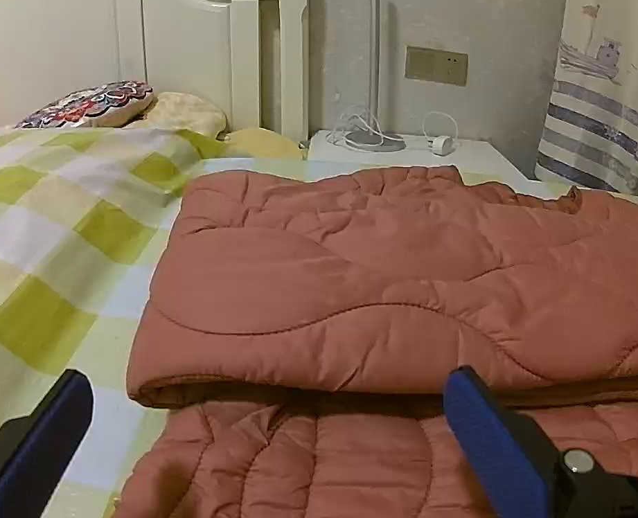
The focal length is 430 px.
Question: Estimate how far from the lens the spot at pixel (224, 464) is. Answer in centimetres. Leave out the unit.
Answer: 14.4

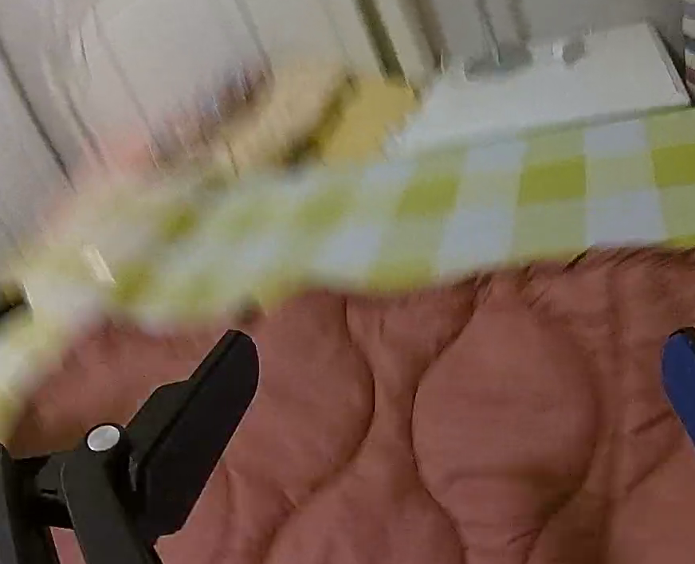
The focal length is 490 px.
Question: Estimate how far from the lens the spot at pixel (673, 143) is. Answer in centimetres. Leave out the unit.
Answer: 35.6

